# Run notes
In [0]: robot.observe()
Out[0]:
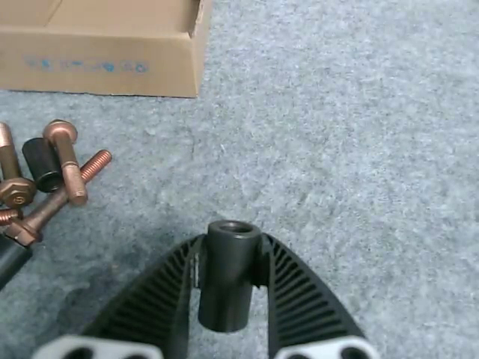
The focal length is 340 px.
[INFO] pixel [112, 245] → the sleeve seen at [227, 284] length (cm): 9.9
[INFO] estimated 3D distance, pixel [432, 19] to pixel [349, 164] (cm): 21.9
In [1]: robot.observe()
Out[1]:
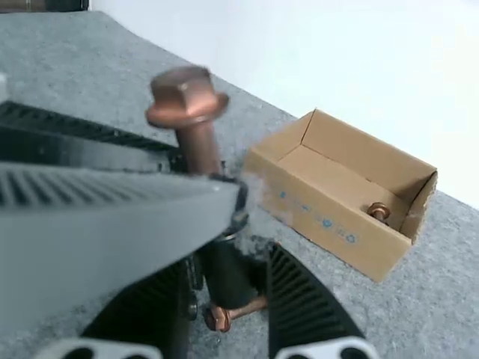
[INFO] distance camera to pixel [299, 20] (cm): 44.4
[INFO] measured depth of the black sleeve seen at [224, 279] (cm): 10.6
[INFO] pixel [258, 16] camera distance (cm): 47.3
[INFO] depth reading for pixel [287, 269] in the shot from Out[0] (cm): 10.7
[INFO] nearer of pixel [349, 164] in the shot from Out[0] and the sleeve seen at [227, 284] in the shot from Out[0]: sleeve seen at [227, 284] in the shot from Out[0]
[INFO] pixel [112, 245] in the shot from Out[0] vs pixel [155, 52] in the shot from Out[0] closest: pixel [112, 245] in the shot from Out[0]
